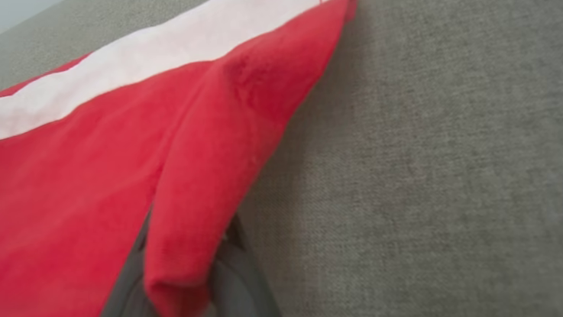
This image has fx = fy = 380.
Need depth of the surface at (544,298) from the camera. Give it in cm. I'd say 8.6cm.
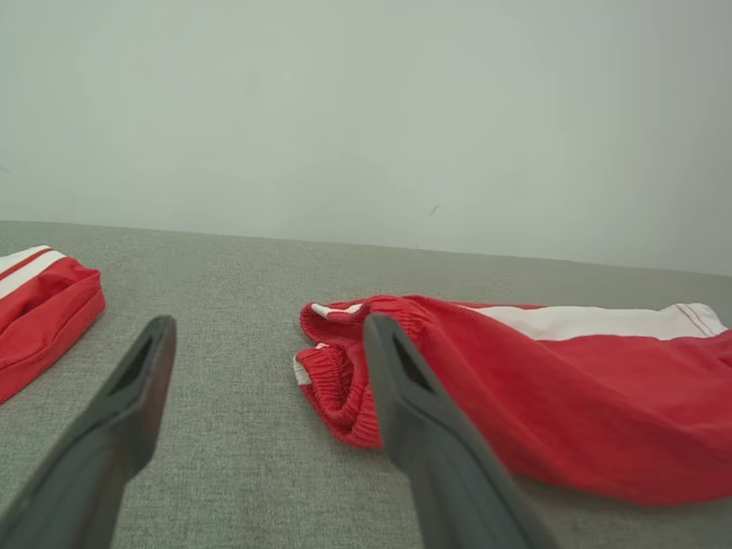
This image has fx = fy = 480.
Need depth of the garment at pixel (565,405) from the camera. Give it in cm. I'd say 23.1cm.
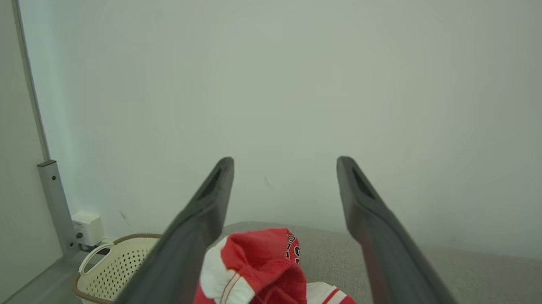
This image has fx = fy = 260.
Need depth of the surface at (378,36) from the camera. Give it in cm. I'd say 45.5cm.
